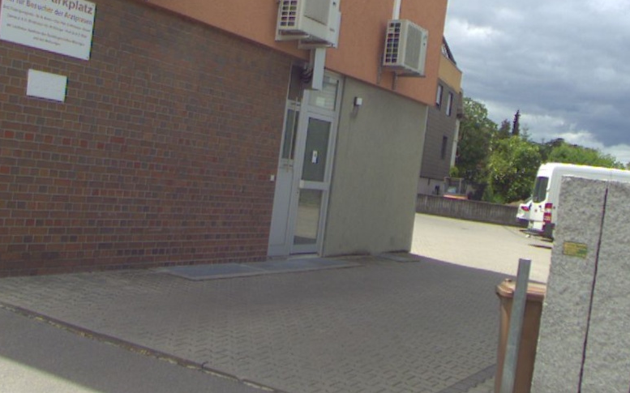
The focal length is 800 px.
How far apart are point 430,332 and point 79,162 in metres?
4.06

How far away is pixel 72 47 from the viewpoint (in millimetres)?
8159

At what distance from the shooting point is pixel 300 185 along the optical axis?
1251 cm

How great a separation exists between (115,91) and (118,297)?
230 centimetres

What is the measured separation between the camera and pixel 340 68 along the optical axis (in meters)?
12.9

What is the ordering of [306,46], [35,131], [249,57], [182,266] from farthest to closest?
[306,46] > [249,57] > [182,266] > [35,131]

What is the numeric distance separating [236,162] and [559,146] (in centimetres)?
5671

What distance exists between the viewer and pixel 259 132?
37.1 ft

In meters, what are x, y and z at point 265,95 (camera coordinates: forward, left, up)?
(11.33, 0.72, 1.39)

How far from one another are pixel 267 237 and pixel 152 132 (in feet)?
10.2

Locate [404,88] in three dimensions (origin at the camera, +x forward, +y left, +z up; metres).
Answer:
(15.14, -1.67, 1.95)

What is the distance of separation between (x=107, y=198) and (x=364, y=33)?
6.23 meters

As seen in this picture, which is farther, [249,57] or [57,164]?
[249,57]

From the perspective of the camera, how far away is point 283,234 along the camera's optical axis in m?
12.3

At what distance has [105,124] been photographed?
28.5ft

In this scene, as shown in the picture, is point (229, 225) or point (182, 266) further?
point (229, 225)

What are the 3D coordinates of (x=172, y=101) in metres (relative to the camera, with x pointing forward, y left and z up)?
(9.63, 1.74, 1.11)

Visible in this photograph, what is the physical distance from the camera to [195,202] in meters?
10.3

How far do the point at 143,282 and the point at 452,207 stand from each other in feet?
102

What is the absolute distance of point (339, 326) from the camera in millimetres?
7903

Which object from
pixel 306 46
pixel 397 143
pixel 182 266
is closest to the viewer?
pixel 182 266

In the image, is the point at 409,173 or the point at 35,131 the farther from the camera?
the point at 409,173

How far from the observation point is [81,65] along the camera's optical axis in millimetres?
8290
